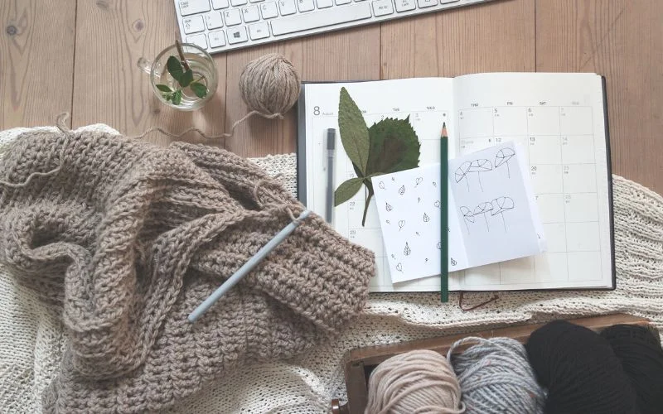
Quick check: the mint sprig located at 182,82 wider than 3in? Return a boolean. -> false
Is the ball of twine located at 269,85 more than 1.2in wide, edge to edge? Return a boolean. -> true
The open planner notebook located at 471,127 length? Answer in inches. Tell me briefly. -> The longest visible dimension of the open planner notebook located at 471,127 is 12.5in.
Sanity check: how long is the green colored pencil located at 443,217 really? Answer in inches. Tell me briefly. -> Measured along its longest side, the green colored pencil located at 443,217 is about 6.9in.
